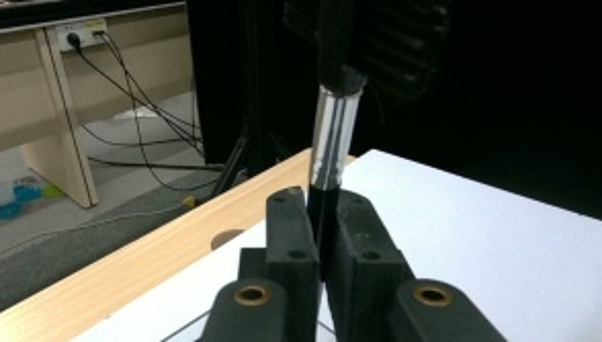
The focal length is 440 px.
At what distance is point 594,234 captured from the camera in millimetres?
445

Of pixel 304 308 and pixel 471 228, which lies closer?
pixel 304 308

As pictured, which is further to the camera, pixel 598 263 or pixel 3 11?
pixel 3 11

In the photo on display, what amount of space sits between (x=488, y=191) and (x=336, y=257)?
1.537 feet

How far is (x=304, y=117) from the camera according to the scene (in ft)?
4.80

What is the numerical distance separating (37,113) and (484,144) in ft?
4.32

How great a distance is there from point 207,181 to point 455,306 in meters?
1.81

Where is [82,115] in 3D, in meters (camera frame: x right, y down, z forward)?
(-0.752, -0.190, 1.495)

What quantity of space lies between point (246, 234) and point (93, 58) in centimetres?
127.4

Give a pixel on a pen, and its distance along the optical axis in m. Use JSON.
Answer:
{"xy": [332, 103], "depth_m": 0.088}

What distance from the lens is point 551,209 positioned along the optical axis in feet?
1.59

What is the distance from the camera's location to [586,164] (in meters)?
0.97

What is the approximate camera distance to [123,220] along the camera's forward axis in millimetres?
1598

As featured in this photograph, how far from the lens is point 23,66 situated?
1305mm

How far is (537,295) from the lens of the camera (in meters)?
0.37

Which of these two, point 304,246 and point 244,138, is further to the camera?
point 244,138

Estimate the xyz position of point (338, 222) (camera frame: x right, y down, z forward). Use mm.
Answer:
(8, 11, 95)

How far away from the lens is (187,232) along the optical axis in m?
0.48
